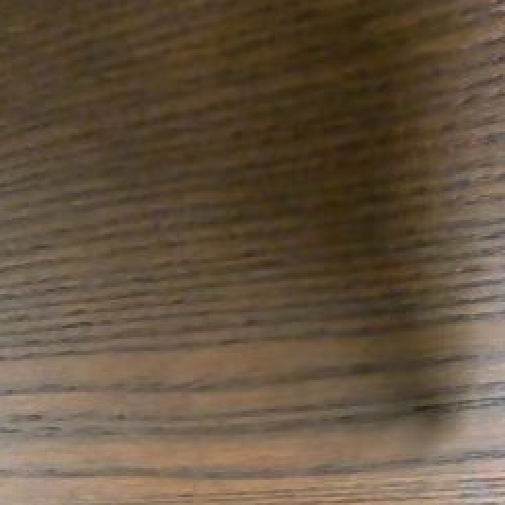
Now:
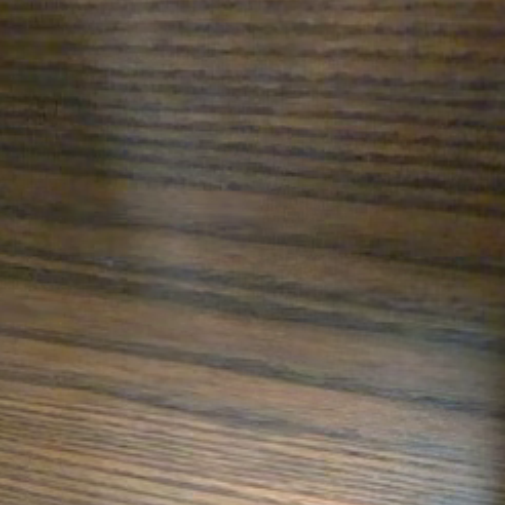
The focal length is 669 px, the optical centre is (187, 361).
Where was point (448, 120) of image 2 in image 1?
out of view
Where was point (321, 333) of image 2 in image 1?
out of view
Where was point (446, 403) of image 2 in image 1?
out of view
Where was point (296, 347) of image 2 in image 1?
out of view
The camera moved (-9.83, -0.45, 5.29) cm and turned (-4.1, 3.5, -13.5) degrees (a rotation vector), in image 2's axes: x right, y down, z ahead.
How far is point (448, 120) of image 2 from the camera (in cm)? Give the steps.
Same point in image 1: out of view, so can't triangulate
Depth: about 7.6 cm
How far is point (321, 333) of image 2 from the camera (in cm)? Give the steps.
Same point in image 1: out of view, so can't triangulate
Depth: about 9.3 cm
